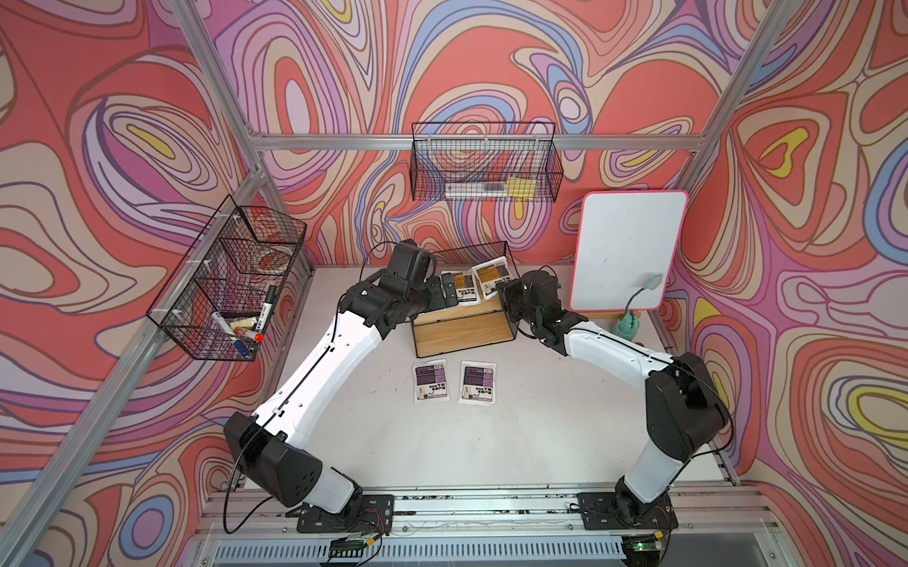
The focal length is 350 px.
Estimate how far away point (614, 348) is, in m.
0.561
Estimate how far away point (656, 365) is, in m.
0.510
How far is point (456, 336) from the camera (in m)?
1.026
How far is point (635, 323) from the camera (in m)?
0.960
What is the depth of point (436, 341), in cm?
102.6
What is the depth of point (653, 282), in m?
0.920
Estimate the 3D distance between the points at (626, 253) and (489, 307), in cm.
41.8
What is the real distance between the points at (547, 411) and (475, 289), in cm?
36.8
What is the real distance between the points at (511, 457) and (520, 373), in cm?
22.5
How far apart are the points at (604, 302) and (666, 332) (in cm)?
25.8
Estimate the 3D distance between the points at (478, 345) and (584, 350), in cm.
44.8
